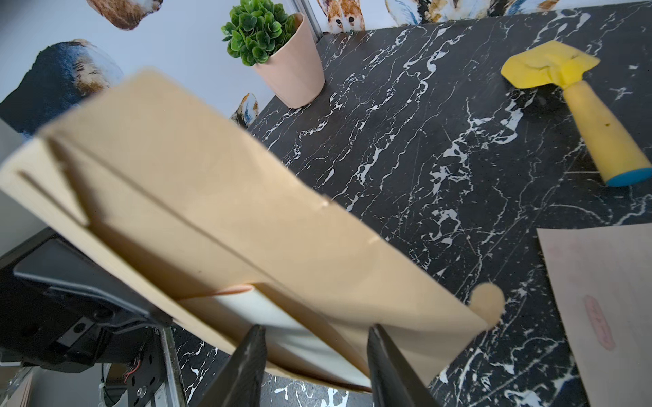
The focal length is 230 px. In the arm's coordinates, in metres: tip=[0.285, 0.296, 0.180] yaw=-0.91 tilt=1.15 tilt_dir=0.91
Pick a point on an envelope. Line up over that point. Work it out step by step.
Envelope: at (150, 181)
Going straight down, the gripper lands at: (402, 361)
Gap right in the picture: about -0.003 m
Gap up in the picture: about 0.021 m
Picture right, in the arm's axes = (cos(yaw), sin(yaw)) = (cos(-0.91), sin(-0.91)) = (0.614, -0.790)
Picture up, in the arm's axes = (-sin(yaw), cos(yaw)) = (0.790, 0.614)
Move = gap right * picture right + gap up * picture up = -0.003 * (0.614, -0.790) + 0.021 * (0.790, 0.614) = (0.015, 0.015) m
Target = tip + move = (0.285, 0.296) + (0.015, 0.015) = (0.300, 0.311) m
Distance to move = sqrt(0.015^2 + 0.015^2) = 0.021 m
Already lined up (within 0.02 m)? 0.021 >= 0.02, so no
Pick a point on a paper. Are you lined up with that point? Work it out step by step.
Paper: at (582, 272)
Going straight down, the gripper lands at: (402, 361)
Gap right in the picture: about 0.152 m
Gap up in the picture: about 0.054 m
Picture right, in the arm's axes = (cos(yaw), sin(yaw)) = (cos(-0.91), sin(-0.91)) = (0.614, -0.790)
Picture up, in the arm's axes = (-sin(yaw), cos(yaw)) = (0.790, 0.614)
Move = gap right * picture right + gap up * picture up = 0.152 * (0.614, -0.790) + 0.054 * (0.790, 0.614) = (0.136, -0.087) m
Target = tip + move = (0.285, 0.296) + (0.136, -0.087) = (0.421, 0.209) m
Distance to move = sqrt(0.136^2 + (-0.087)^2) = 0.161 m
Lined up (within 0.02 m)? 0.161 >= 0.02, so no
